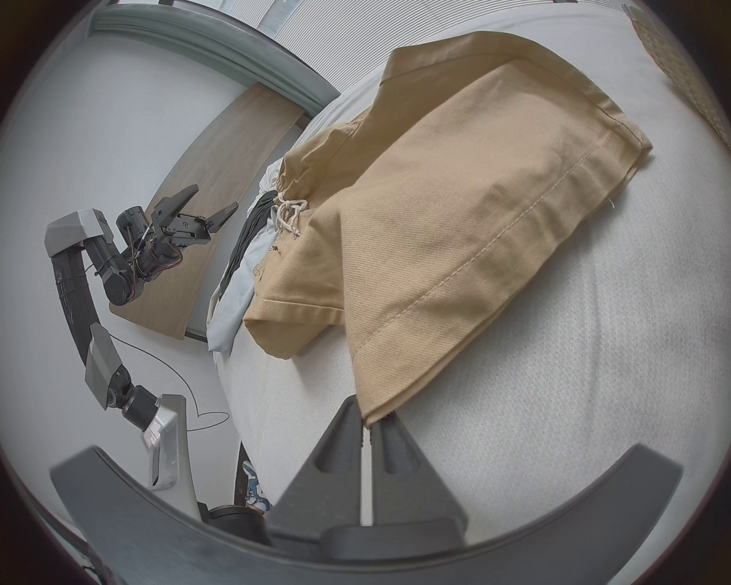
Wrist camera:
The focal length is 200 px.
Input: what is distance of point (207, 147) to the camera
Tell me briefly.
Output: 67.1 centimeters, roughly.
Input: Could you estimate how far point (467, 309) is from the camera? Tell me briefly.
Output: 6.1 centimeters from the camera.
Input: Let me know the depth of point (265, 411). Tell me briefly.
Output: Depth: 18.7 centimeters.
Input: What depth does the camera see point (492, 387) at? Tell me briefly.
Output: The depth is 6.6 centimeters.
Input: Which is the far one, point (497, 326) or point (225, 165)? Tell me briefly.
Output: Point (225, 165) is further.
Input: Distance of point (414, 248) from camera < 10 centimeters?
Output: yes
